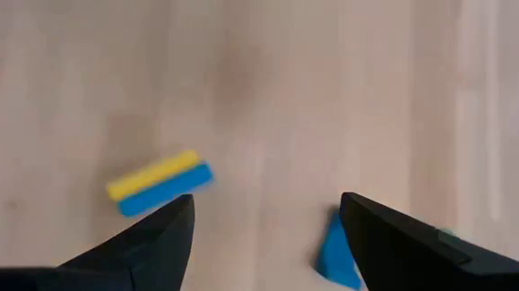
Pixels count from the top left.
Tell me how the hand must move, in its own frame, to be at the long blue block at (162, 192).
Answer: 67 mm left, 46 mm down and 107 mm forward
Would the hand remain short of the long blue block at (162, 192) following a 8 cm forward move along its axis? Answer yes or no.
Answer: yes
